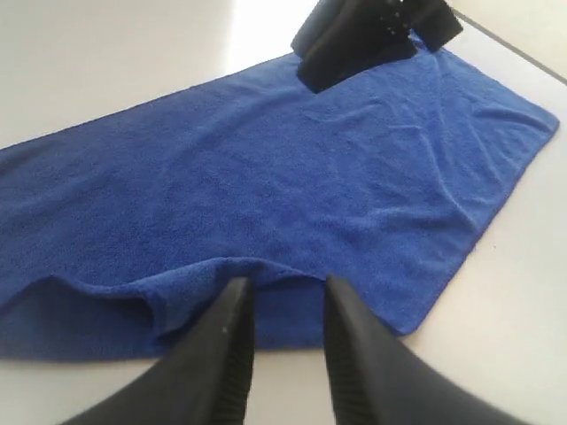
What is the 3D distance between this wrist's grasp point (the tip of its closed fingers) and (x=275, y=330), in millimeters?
155

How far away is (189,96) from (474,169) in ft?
0.94

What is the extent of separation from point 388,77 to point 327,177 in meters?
0.22

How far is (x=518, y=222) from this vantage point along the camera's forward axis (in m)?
0.41

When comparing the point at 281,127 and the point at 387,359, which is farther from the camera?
the point at 281,127

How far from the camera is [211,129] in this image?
14.78 inches

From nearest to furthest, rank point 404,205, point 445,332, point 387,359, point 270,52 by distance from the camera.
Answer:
1. point 387,359
2. point 445,332
3. point 404,205
4. point 270,52

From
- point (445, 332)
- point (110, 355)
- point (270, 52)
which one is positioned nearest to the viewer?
point (110, 355)

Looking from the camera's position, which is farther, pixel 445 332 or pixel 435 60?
pixel 435 60

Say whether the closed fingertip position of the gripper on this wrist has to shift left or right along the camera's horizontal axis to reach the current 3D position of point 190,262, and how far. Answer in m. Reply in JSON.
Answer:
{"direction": "left", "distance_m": 0.061}

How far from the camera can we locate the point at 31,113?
0.34 m

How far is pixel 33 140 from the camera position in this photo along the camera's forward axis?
1.053 feet

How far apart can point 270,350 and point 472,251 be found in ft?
0.66

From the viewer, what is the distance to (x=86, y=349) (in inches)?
9.20

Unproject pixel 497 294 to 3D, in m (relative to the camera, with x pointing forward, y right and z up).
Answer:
(0.338, 0.165, -0.078)

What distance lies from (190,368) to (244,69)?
41.9cm

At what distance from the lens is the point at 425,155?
0.43 m

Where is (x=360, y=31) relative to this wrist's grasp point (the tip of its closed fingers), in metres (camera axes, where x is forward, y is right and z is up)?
(0.090, 0.036, 0.109)

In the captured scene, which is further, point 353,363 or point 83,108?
point 83,108

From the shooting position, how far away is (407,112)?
481 mm

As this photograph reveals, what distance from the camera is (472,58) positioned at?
0.64 m

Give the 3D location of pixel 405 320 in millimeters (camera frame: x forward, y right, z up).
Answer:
(295, 83, -86)

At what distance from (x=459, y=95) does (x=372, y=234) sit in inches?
11.39

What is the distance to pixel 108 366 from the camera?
0.23 meters

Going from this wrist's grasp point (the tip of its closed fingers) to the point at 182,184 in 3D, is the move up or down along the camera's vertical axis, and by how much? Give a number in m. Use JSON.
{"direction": "up", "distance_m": 0.038}

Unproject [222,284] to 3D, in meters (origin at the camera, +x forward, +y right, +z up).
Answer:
(0.277, -0.038, -0.058)

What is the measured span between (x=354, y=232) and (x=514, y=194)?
0.657 feet
